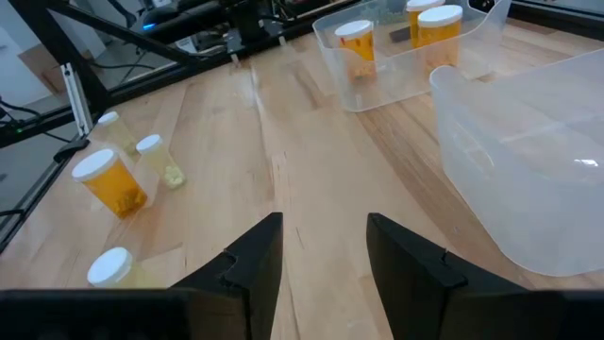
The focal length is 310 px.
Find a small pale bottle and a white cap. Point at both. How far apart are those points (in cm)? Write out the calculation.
Small pale bottle: pixel (152, 149), depth ≈ 32.0 cm
White cap: pixel (92, 165), depth ≈ 31.0 cm
Difference across the image ≈ 5.9 cm
Depth difference = 32.0 - 31.0 = 1.0 cm
Straight-line distance = √(difference across the image² + depth difference²) = √(5.9² + 1.0²) = 6.0 cm
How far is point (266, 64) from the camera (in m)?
0.590
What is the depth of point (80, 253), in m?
0.316
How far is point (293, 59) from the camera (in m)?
0.569
